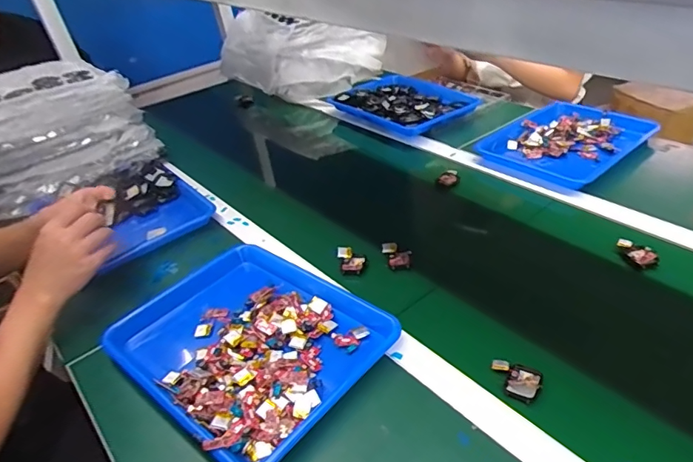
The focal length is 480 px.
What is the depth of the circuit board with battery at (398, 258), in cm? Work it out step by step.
Opposite edges: (381, 252), (412, 252)
Physical size ≈ 4.7 cm
Size in the image = 412 - 381 = 31 px
Distance from the camera = focal length * physical size / size in the image = 480 * 4.7 / 31 = 72.8 cm
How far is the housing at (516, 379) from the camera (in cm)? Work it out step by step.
Opposite edges: (490, 367), (541, 388)
Physical size ≈ 6.4 cm
Size in the image = sqrt((541 - 490)^2 + (388 - 367)^2) = 55 px
Distance from the camera = focal length * physical size / size in the image = 480 * 6.4 / 55 = 55.9 cm
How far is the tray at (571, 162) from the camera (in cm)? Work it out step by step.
Opposite edges: (473, 149), (658, 124)
Physical size ≈ 38.4 cm
Size in the image = sqrt((658 - 473)^2 + (149 - 124)^2) = 187 px
Distance from the camera = focal length * physical size / size in the image = 480 * 38.4 / 187 = 98.6 cm
